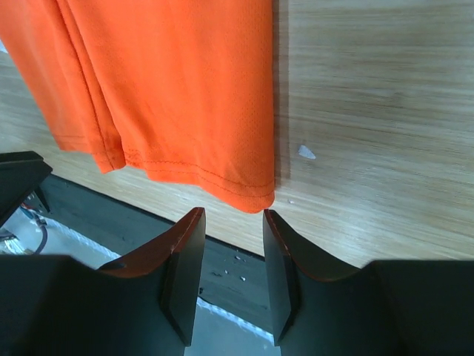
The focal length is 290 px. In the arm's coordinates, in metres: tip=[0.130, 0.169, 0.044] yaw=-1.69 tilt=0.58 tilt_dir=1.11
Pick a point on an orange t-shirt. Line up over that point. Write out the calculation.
Orange t-shirt: at (153, 85)
Spot straight below the gripper: (246, 197)
Error right in the picture ≈ -0.072 m
Error up in the picture ≈ 0.043 m
Picture right, in the arm's axes = (cos(yaw), sin(yaw)) = (cos(-1.69), sin(-1.69)) = (-0.119, -0.993)
Picture up, in the arm's axes = (-sin(yaw), cos(yaw)) = (0.993, -0.119)
Move = error right × picture right + error up × picture up = -0.072 × (-0.119, -0.993) + 0.043 × (0.993, -0.119) = (0.051, 0.066) m
Target = tip + move = (0.130, 0.169) + (0.051, 0.066) = (0.181, 0.235) m
Length of the move = √(0.051² + 0.066²) = 0.083 m
Lined up to begin with (within 0.02 m)? 0.083 ≥ 0.02, so no
